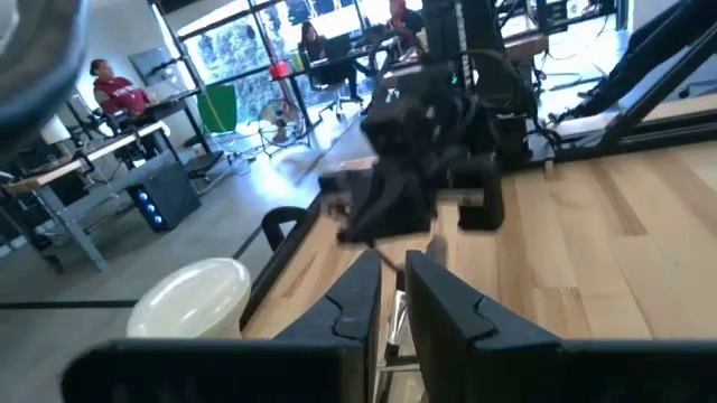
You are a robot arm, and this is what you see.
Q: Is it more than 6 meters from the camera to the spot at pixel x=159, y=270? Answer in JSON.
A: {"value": false}
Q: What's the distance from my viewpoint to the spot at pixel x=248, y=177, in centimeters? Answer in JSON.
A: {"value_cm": 388.7}
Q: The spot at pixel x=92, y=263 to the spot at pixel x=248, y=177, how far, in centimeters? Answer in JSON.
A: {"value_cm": 157.6}
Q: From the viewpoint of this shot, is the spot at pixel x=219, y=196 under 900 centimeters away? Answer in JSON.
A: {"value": true}
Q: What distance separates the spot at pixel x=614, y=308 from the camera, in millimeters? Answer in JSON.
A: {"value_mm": 340}
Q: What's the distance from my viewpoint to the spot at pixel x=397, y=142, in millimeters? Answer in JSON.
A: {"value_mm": 306}
